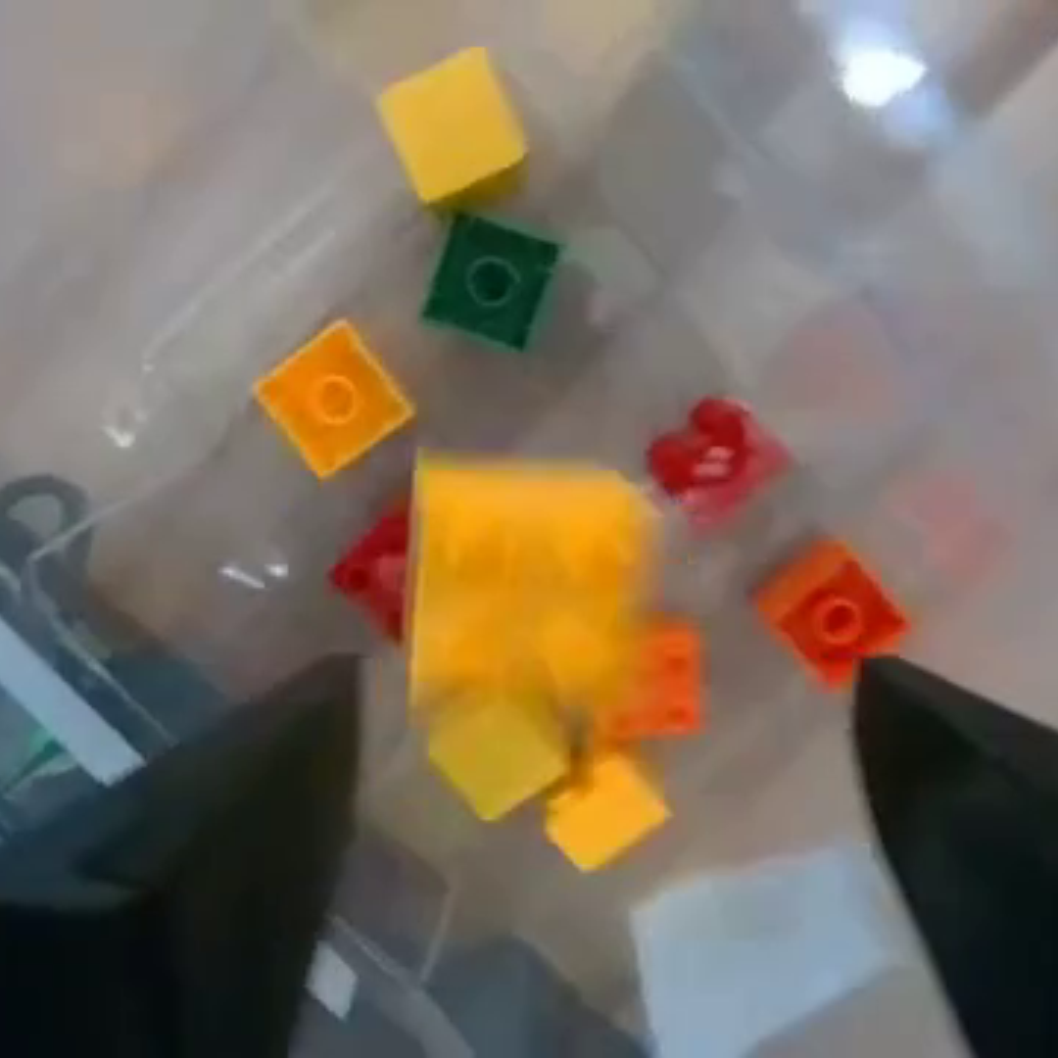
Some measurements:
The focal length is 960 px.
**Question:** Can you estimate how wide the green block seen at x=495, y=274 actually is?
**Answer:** 3 centimeters

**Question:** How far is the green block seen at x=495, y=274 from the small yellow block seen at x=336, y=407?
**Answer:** 6 centimeters

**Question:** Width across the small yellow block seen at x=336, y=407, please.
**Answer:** 3 centimeters

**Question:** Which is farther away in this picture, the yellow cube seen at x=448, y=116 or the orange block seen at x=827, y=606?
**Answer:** the orange block

